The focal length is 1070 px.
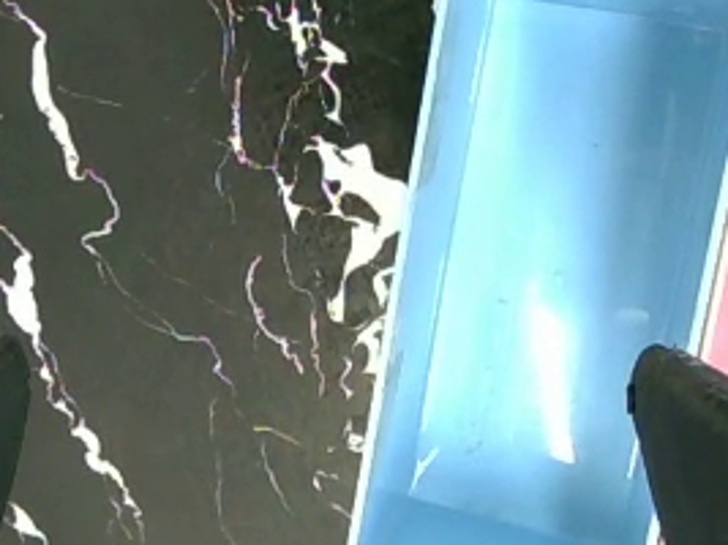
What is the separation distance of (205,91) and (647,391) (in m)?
0.226

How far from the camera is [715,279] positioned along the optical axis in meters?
0.250

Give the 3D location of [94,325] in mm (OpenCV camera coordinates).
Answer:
(-92, 18, 362)

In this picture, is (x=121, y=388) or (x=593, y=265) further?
(x=121, y=388)

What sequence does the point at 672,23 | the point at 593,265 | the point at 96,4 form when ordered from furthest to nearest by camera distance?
the point at 96,4
the point at 593,265
the point at 672,23

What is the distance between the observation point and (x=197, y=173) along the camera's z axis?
1.138 feet

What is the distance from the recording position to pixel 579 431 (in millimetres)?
329

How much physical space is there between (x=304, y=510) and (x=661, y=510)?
227mm

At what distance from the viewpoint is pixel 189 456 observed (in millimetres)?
362

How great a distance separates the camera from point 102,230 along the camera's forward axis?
357 mm

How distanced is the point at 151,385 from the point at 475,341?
4.40 inches

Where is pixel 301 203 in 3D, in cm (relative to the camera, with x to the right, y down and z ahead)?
(-2.0, -2.3, 34.1)

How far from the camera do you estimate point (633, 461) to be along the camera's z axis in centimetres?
32.6

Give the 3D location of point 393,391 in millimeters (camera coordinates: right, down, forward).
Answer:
(8, 31, 285)

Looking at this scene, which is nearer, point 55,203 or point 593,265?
point 593,265

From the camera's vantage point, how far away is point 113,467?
1.208 ft

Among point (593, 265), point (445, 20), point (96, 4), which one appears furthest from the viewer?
point (96, 4)

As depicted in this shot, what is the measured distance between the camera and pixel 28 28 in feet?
1.155

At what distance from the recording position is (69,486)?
0.373m

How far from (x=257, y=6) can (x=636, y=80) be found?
120mm

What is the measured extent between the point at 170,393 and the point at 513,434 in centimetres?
11.5

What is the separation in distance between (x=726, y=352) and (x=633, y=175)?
5.9cm

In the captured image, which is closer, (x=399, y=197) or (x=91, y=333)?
(x=399, y=197)
